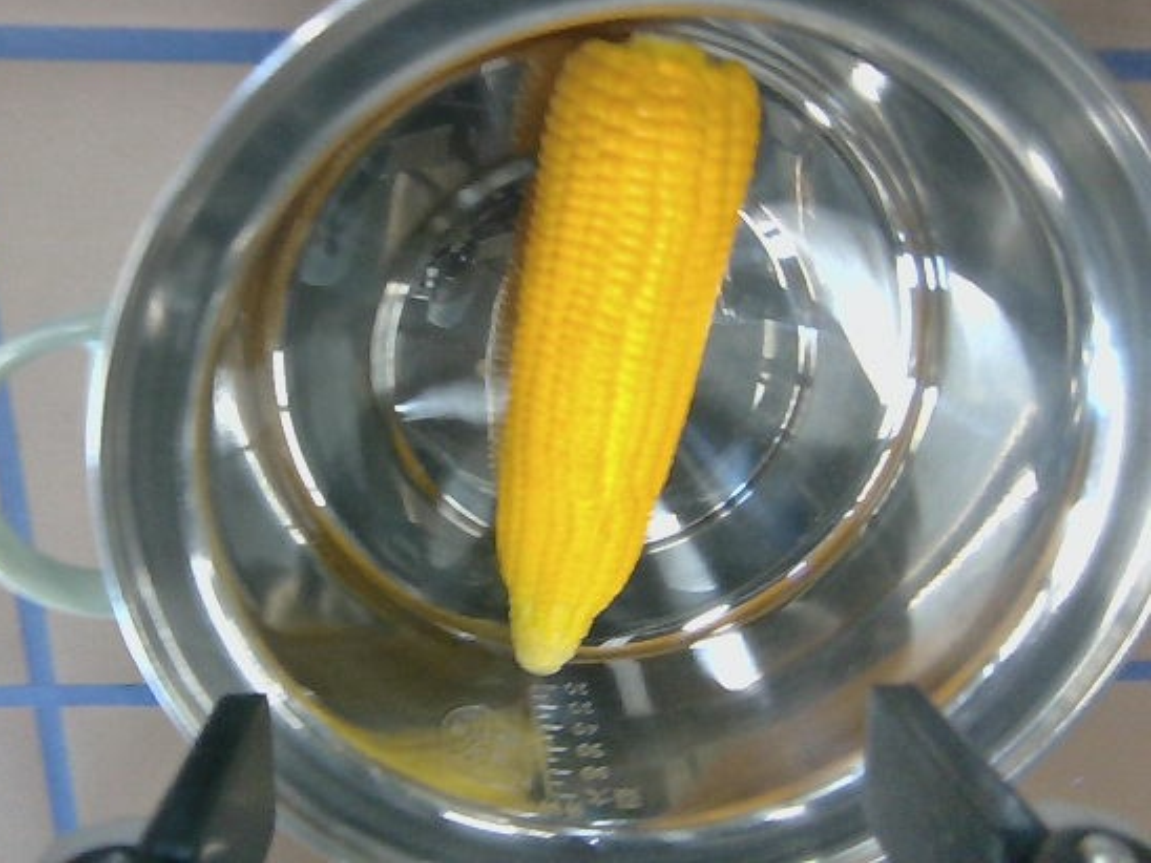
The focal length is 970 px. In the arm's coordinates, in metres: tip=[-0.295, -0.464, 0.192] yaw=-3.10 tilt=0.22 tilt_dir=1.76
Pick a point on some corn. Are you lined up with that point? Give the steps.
Corn: at (650, 143)
Where the gripper would land: (516, 450)
Gap right in the picture ≈ 0.028 m
Gap up in the picture ≈ 0.083 m
Picture right, in the arm's axes = (cos(yaw), sin(yaw)) = (cos(-3.10), sin(-3.10)) = (-0.999, -0.042)
Picture up, in the arm's axes = (-sin(yaw), cos(yaw)) = (0.042, -0.999)
Move = gap right * picture right + gap up * picture up = 0.028 * (-0.999, -0.042) + 0.083 * (0.042, -0.999) = (-0.024, -0.084) m
New position = tip + move = (-0.295, -0.464) + (-0.024, -0.084) = (-0.319, -0.548) m
Distance to move = sqrt((-0.024)^2 + (-0.084)^2) = 0.087 m
Lined up (within 0.02 m)? 0.087 >= 0.02, so no
